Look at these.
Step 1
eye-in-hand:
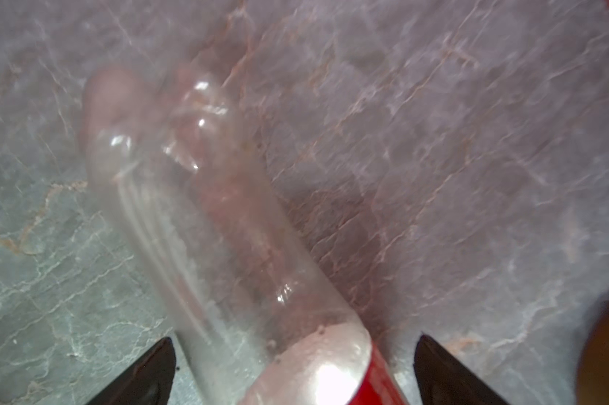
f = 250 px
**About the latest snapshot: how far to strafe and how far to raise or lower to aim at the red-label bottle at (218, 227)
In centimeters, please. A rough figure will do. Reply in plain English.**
I'd say 4 cm to the left and 2 cm up.

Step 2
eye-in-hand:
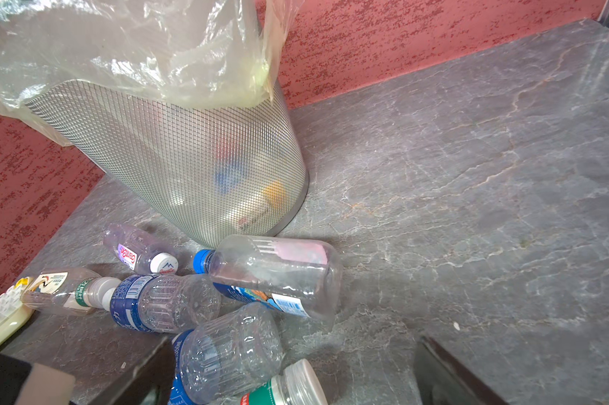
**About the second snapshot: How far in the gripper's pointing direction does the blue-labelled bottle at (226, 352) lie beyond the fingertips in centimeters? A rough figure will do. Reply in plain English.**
Roughly 7 cm ahead of the tips.

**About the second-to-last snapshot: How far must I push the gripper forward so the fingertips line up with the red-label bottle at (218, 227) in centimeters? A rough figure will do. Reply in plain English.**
About 5 cm.

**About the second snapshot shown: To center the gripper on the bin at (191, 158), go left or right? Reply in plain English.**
left

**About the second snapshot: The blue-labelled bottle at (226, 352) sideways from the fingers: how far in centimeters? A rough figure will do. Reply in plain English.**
Approximately 5 cm to the left.

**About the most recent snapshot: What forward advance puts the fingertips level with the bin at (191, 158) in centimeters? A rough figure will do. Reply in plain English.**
About 17 cm, forward only.

